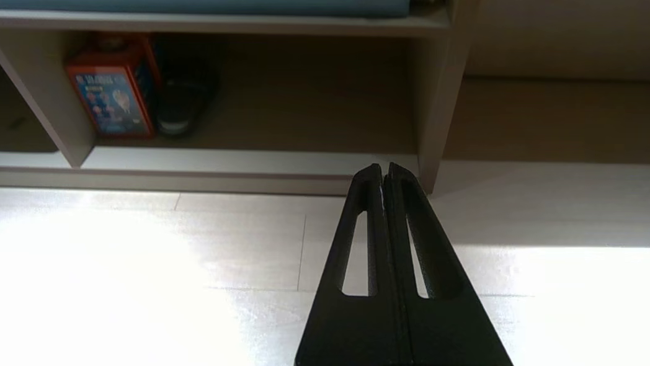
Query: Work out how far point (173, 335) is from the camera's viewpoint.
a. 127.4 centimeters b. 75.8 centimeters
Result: b
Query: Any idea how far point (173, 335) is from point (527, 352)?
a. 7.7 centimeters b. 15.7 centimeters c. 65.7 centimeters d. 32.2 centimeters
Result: c
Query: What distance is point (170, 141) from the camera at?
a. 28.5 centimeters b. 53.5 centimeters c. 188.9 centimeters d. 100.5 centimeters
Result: d
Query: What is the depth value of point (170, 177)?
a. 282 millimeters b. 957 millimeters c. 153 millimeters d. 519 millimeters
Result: b
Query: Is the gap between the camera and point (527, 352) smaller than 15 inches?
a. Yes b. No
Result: b
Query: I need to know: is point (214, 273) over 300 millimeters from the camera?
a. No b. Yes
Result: b
